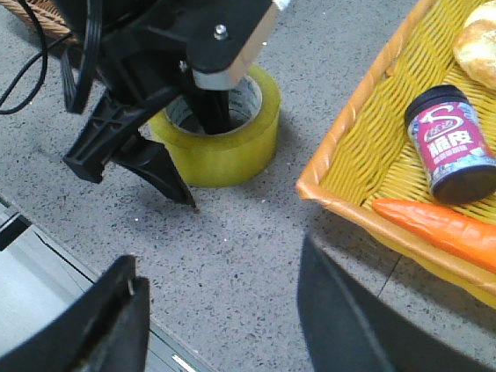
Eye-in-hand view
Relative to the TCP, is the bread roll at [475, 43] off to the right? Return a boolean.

true

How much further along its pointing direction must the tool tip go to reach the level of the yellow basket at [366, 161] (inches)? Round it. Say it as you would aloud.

eight inches

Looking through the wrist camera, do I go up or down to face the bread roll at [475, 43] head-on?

up

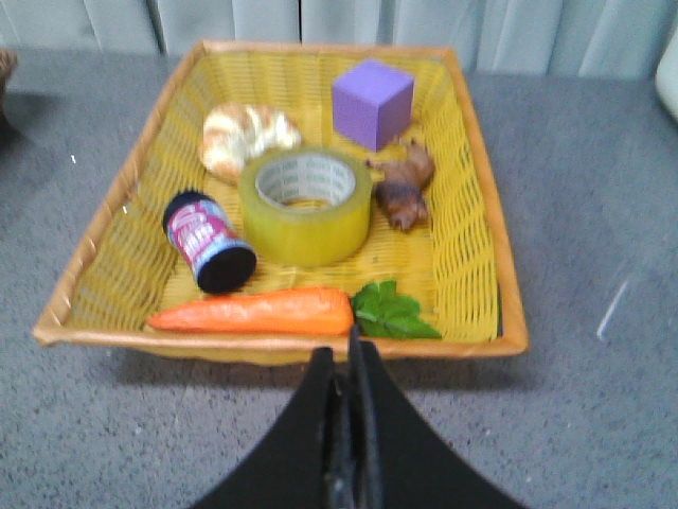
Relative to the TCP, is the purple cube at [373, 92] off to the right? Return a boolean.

true

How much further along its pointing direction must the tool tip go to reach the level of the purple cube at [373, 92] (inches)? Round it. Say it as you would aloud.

seventeen inches

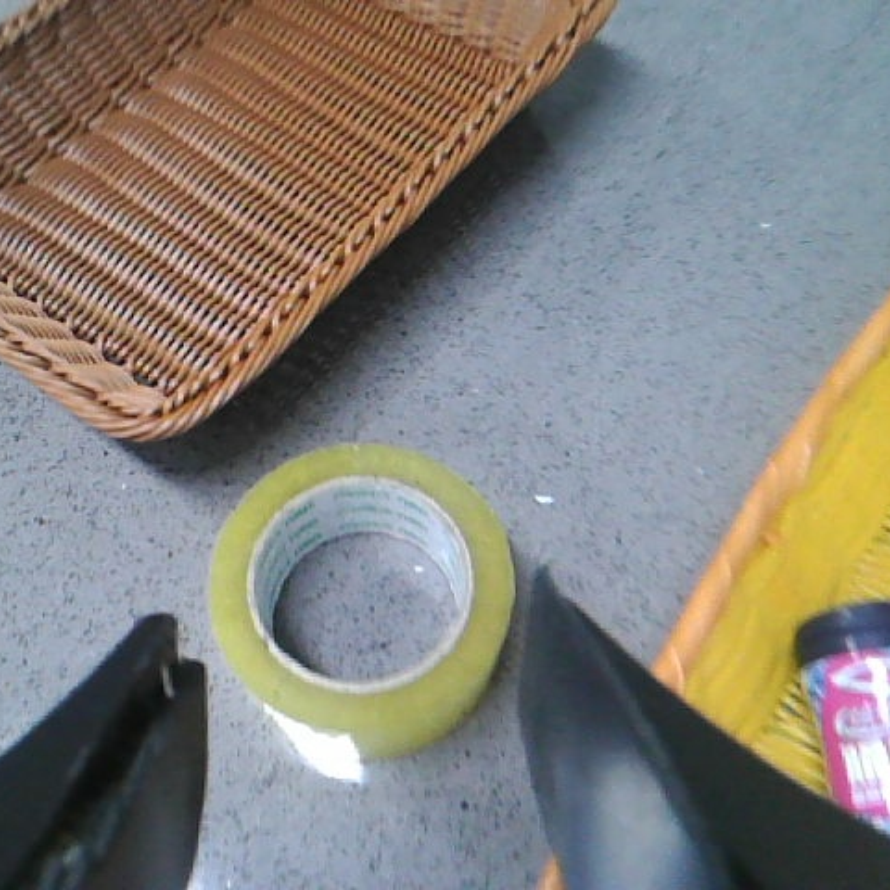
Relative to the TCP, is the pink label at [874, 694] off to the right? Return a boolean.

true

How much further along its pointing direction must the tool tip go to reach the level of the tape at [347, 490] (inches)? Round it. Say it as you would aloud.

nine inches

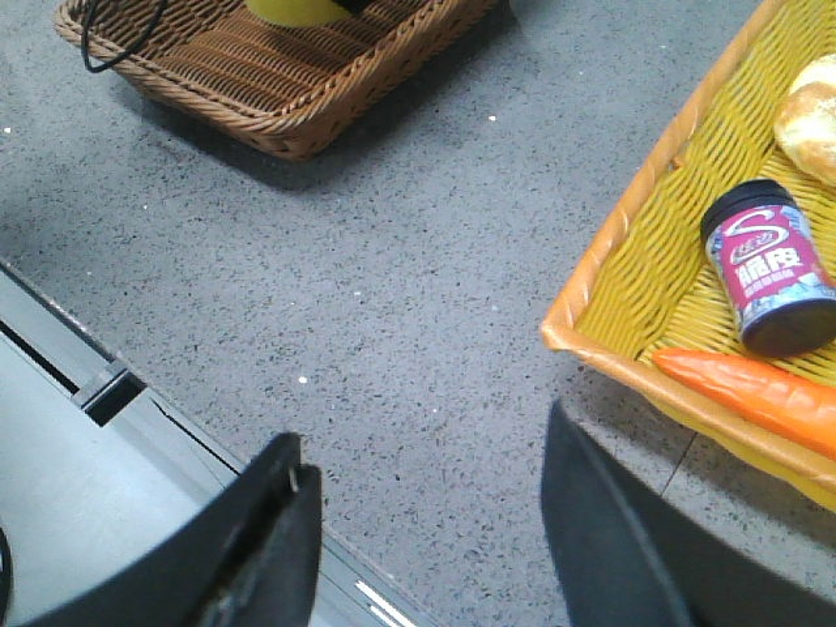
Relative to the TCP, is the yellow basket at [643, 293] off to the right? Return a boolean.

true

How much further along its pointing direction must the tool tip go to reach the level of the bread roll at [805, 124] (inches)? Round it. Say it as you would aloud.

eleven inches

